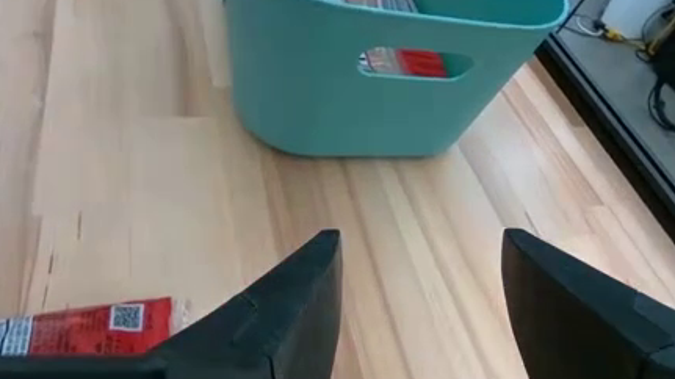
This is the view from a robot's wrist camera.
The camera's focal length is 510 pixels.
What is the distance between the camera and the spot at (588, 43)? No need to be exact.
2199 mm
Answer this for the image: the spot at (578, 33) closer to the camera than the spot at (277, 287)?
no
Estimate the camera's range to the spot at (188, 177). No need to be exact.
286 mm
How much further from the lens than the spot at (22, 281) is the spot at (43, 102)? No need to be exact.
63 mm
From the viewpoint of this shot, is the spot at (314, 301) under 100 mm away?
yes
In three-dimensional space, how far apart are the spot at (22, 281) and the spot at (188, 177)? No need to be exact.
89 mm
